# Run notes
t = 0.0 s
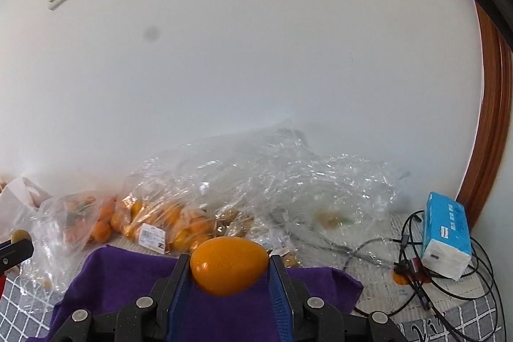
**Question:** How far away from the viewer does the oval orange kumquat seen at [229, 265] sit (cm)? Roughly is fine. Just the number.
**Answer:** 10

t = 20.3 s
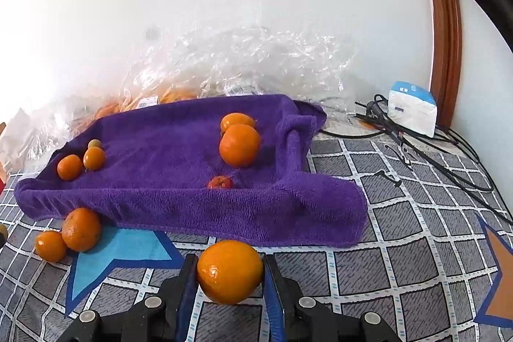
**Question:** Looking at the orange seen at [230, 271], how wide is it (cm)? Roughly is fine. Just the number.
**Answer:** 3

